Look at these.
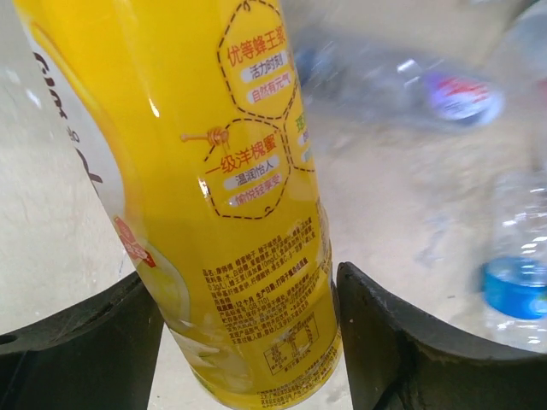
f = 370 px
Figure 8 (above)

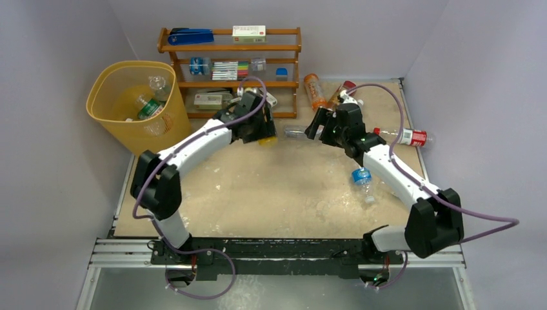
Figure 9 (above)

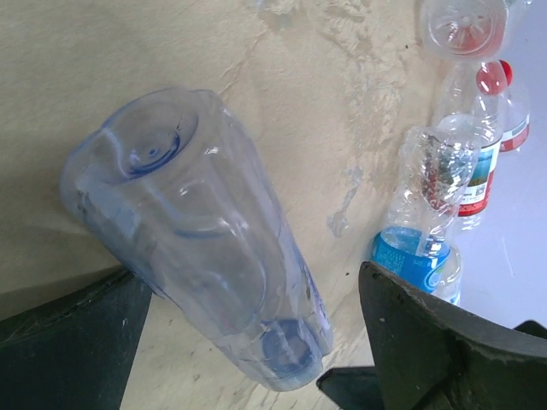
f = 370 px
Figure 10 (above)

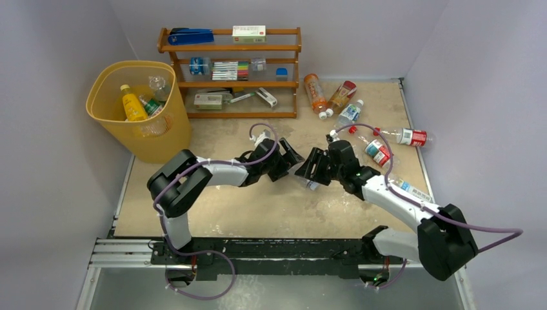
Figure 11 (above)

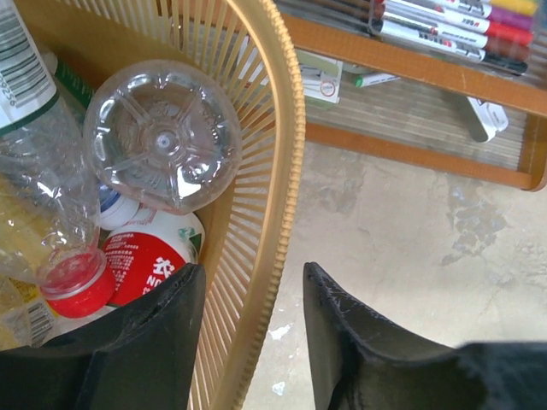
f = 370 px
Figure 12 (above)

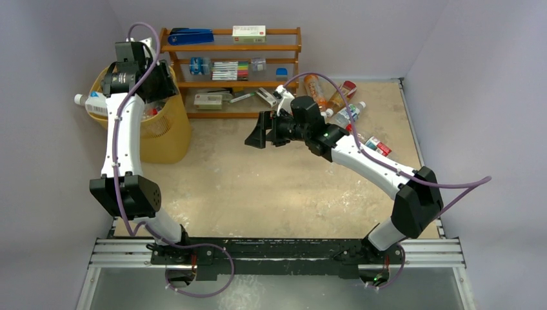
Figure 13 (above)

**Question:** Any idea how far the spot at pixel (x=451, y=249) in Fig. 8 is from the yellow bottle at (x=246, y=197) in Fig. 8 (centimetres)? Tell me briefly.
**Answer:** Looks like 36 cm.

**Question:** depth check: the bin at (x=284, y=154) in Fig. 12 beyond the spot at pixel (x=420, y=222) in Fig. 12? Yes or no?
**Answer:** no

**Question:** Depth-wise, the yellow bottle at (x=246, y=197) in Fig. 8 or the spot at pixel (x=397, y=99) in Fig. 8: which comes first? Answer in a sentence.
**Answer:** The yellow bottle at (x=246, y=197) in Fig. 8 is closer to the camera.

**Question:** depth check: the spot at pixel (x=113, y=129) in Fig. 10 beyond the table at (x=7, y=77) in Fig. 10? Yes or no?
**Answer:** yes

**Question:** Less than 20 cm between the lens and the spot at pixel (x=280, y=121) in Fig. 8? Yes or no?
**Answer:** yes

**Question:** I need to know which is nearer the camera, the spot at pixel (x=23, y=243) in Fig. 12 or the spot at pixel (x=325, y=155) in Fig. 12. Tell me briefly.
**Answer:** Looks like the spot at pixel (x=23, y=243) in Fig. 12.

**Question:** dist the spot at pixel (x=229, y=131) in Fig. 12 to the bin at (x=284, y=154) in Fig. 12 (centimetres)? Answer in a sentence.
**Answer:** I'd say 3 cm.

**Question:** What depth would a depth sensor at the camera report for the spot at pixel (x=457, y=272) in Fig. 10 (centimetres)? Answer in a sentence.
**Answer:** It's 39 cm away.

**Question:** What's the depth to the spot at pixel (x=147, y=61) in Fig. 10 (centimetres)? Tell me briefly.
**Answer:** About 13 cm.

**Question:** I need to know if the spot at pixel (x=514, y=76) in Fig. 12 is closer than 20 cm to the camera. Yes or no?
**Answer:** no

